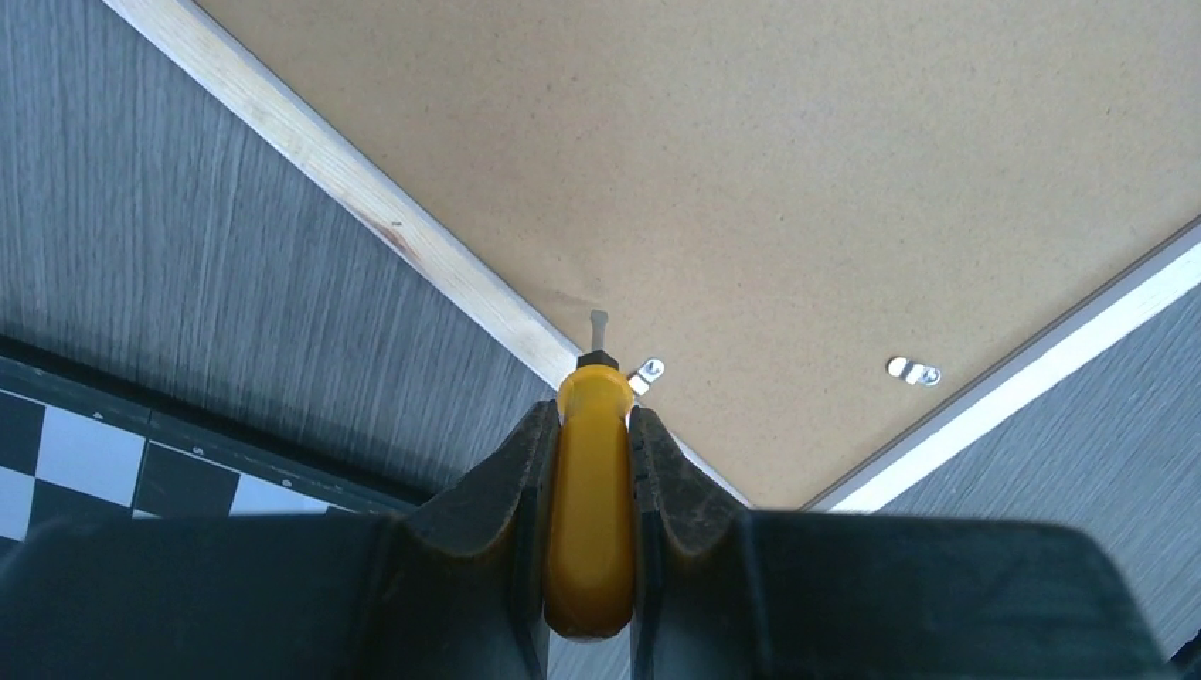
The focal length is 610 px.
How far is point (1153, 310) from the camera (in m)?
0.222
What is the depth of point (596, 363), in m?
0.148
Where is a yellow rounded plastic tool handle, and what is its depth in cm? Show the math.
Position in the image: (594, 502)
Opposite edges: (553, 502), (630, 502)
Apparent size = 630 - 553 = 77 px
Actual size: about 1.1 cm
Depth = focal length * actual size / apparent size = 610 * 1.1 / 77 = 8.7 cm
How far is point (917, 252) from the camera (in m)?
0.221
